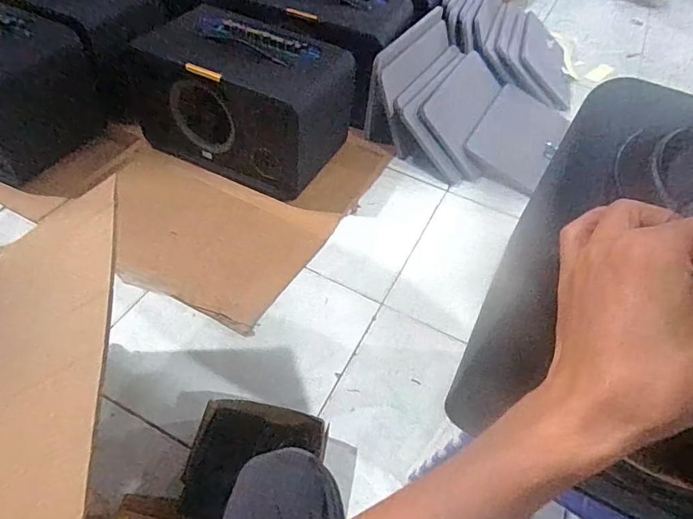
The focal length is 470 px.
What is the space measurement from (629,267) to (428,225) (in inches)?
34.08

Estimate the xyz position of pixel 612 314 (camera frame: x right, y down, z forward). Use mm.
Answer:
(116, 24, 205)

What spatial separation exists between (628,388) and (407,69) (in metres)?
1.113

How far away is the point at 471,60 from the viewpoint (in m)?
1.329

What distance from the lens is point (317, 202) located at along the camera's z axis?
1074 millimetres

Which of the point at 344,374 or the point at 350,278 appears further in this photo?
the point at 350,278

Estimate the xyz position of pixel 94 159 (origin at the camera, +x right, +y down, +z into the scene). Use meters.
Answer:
(-0.606, -0.240, 1.125)

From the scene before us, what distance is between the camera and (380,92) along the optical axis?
1125mm

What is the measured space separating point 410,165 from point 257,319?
0.592 meters

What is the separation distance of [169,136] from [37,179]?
1.003 feet

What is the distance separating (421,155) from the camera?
1197 millimetres

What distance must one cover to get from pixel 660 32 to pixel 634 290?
224.7 centimetres

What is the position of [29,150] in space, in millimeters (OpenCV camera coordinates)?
(-703, -242, 1037)

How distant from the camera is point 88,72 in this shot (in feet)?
3.550

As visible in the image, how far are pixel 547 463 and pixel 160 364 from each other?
27.43 inches

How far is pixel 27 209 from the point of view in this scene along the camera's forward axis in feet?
3.794

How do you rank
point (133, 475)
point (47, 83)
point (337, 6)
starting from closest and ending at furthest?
1. point (133, 475)
2. point (47, 83)
3. point (337, 6)

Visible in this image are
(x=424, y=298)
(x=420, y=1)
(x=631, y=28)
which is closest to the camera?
(x=424, y=298)

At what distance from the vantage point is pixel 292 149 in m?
0.973

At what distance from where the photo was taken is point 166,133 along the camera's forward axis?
3.762ft

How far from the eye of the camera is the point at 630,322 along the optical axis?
20.0 cm

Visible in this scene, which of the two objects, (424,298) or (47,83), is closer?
(424,298)
